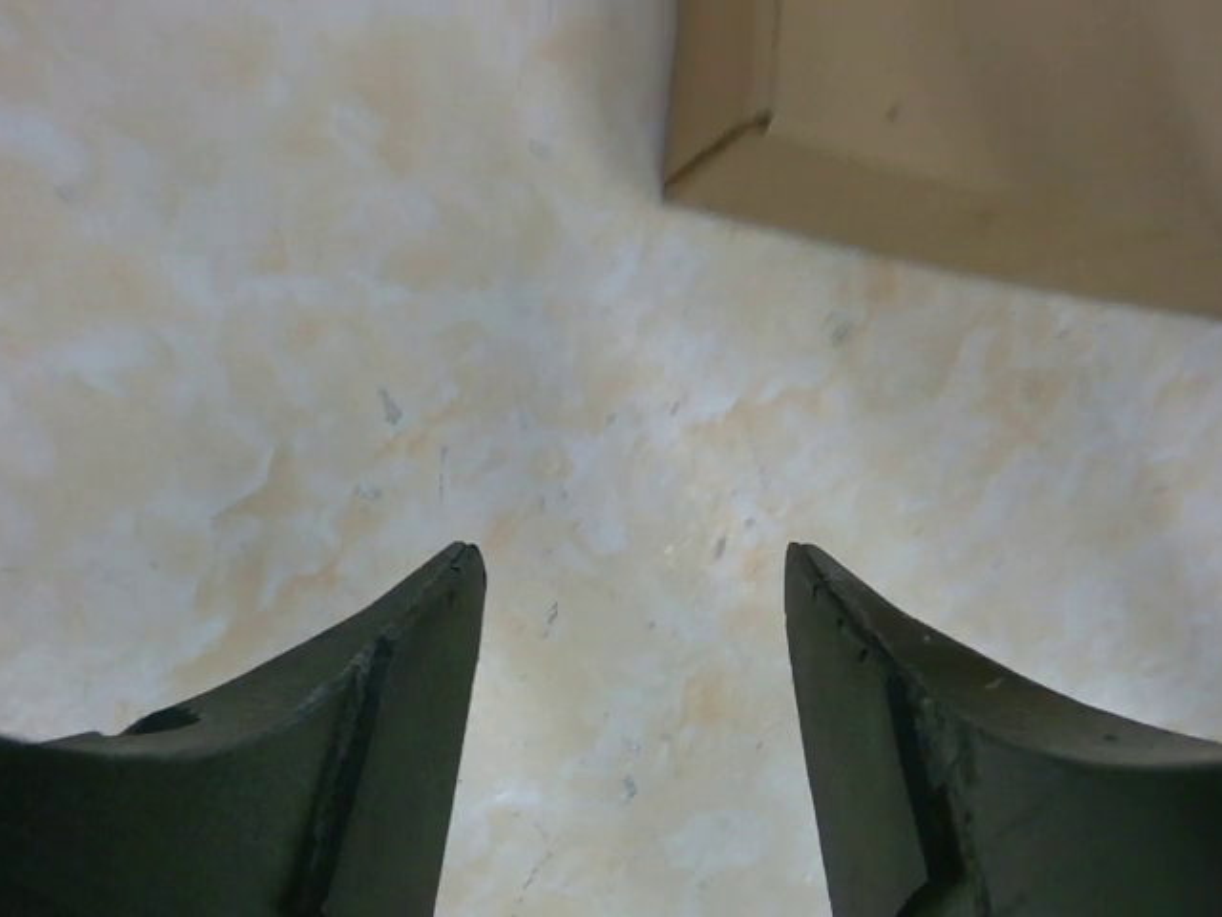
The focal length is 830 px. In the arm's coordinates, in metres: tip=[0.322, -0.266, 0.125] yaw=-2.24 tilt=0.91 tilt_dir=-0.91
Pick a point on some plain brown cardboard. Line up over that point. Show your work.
Plain brown cardboard: at (1138, 151)
Going straight down, the gripper lands at: (526, 523)
Error right in the picture ≈ 0.180 m
Error up in the picture ≈ 0.114 m
Picture right, in the arm's axes = (cos(yaw), sin(yaw)) = (cos(-2.24), sin(-2.24)) = (-0.620, -0.784)
Picture up, in the arm's axes = (-sin(yaw), cos(yaw)) = (0.784, -0.620)
Move = error right * picture right + error up * picture up = 0.180 * (-0.620, -0.784) + 0.114 * (0.784, -0.620) = (-0.022, -0.212) m
Target = tip + move = (0.322, -0.266) + (-0.022, -0.212) = (0.300, -0.478) m
Distance to move = sqrt((-0.022)^2 + (-0.212)^2) = 0.213 m
Lined up before the move (within 0.02 m)? 0.213 >= 0.02, so no
